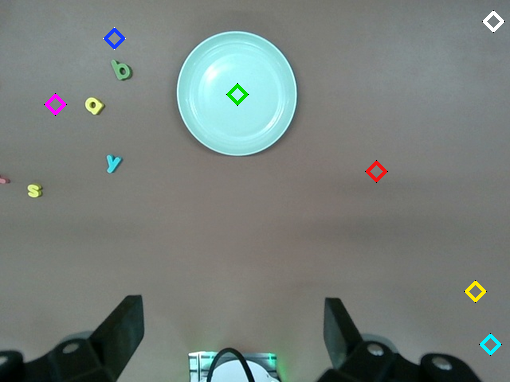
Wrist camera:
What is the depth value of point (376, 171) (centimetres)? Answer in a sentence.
Point (376, 171) sits about 57.6 cm away.
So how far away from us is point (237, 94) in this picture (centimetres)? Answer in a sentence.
The depth is 52.7 cm.
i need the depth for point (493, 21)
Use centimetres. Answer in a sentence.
It's about 50.8 cm away.
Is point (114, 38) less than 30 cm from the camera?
No.
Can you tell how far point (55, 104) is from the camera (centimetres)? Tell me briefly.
53.1 cm or so.
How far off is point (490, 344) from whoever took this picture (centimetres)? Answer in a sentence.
Point (490, 344) sits about 69.2 cm away.
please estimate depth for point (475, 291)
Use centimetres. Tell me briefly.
Maybe 65.2 cm.
